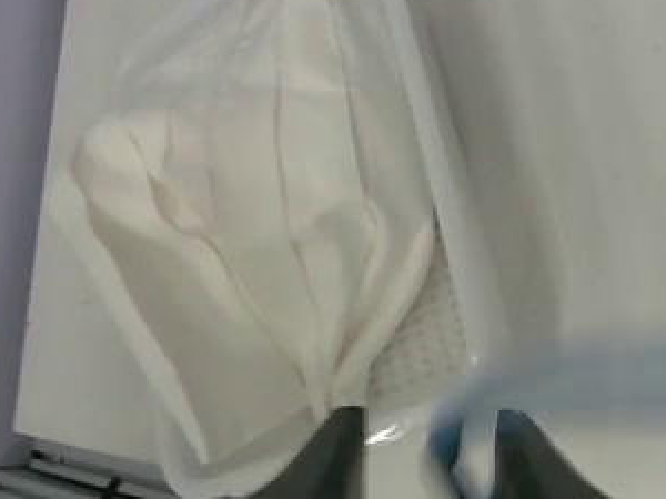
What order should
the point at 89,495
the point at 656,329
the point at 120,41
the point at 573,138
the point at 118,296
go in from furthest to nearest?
the point at 120,41
the point at 89,495
the point at 118,296
the point at 573,138
the point at 656,329

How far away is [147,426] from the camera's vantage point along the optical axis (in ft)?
2.541

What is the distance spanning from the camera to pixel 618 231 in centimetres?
51.3

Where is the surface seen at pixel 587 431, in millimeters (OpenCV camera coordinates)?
(153, 109, 505)

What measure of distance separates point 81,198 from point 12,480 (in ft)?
1.409

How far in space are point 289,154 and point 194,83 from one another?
99 mm

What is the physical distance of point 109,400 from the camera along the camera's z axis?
2.678 feet

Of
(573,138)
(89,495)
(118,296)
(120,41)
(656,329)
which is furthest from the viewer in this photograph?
(120,41)

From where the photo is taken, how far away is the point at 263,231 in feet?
1.762

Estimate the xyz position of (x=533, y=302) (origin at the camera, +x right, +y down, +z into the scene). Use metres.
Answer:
(0.128, 0.034, 0.542)

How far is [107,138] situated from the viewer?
1.961ft

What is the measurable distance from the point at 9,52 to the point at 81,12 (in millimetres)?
85

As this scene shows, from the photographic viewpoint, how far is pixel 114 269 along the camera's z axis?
0.588 meters

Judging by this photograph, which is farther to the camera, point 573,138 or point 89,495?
point 89,495

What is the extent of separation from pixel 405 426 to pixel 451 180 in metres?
0.199

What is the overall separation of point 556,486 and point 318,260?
17.31 inches

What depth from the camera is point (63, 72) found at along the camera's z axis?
94.5cm

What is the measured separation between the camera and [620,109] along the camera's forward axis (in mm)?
525

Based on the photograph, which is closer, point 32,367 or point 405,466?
point 405,466

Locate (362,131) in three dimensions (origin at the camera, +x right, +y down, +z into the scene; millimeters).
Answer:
(18, -68, 512)

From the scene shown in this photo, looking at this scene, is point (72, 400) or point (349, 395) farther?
point (72, 400)

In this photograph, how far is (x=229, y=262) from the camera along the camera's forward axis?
1.864 ft

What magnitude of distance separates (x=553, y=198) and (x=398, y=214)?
10.4 cm
